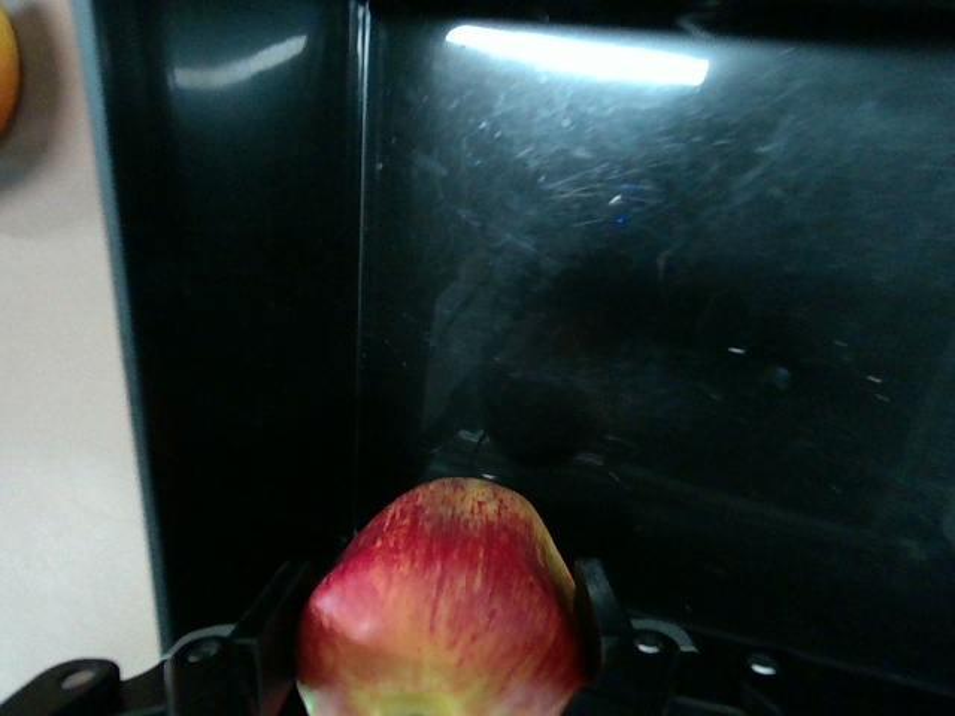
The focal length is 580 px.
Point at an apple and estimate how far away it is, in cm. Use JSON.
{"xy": [442, 612], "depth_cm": 12.1}
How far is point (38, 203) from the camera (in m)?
0.24
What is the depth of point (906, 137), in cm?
16.1
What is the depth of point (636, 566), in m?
0.23
